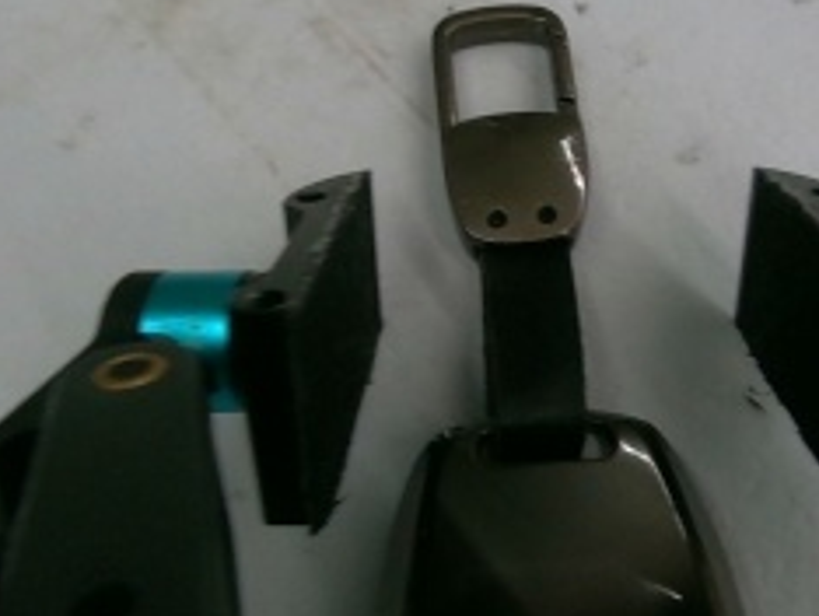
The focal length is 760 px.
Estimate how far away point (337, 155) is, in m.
0.115
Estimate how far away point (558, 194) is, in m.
0.104
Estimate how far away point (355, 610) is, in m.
0.092
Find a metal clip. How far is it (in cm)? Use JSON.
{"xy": [512, 152], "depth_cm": 10.6}
